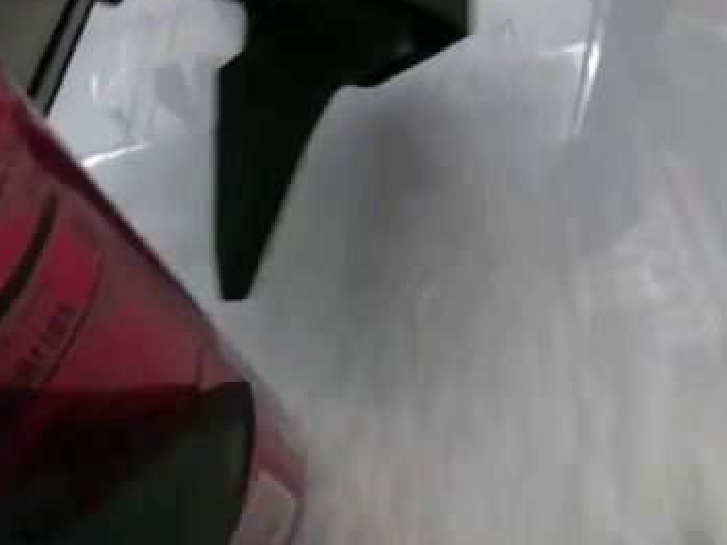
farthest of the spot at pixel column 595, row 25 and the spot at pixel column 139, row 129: The spot at pixel column 139, row 129.
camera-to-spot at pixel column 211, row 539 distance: 9.3 centimeters.
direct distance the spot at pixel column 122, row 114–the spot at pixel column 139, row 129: 1.5 centimeters.
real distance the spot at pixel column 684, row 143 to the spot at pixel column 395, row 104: 9.9 centimeters.
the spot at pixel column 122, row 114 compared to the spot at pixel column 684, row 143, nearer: The spot at pixel column 684, row 143.
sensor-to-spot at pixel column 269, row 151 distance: 18.0 centimeters.
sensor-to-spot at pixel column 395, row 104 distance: 24.0 centimeters.
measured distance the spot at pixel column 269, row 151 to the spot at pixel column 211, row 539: 11.1 centimeters.
